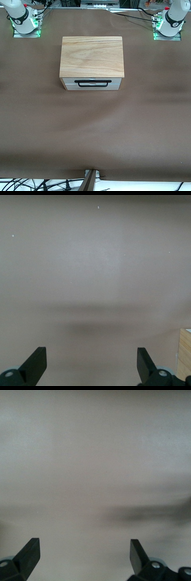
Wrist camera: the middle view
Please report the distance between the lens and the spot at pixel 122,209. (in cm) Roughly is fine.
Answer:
The camera is 54 centimetres from the spot at pixel 122,209.
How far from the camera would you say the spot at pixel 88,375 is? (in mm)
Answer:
Roughly 608 millimetres.
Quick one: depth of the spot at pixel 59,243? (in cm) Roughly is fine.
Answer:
About 56 centimetres from the camera.
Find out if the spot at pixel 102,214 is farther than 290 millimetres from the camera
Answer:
Yes.
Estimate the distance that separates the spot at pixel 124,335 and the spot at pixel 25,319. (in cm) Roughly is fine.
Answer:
About 38 centimetres apart.
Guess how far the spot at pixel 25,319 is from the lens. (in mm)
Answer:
588 millimetres or so.
